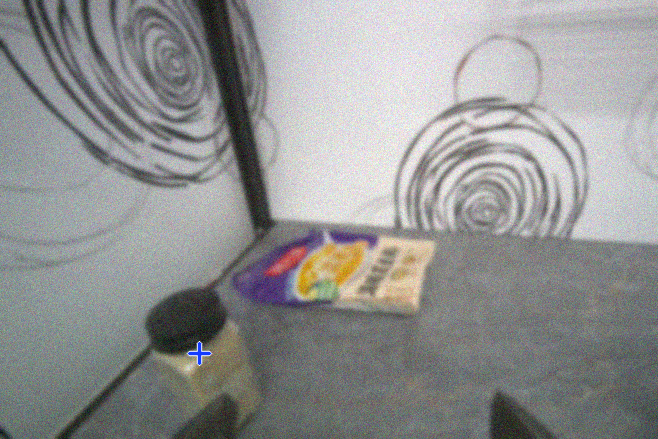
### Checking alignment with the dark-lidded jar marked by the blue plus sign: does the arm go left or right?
Compared with the jaws, the dark-lidded jar marked by the blue plus sign is off to the left.

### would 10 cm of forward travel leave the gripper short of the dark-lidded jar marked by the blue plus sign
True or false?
false

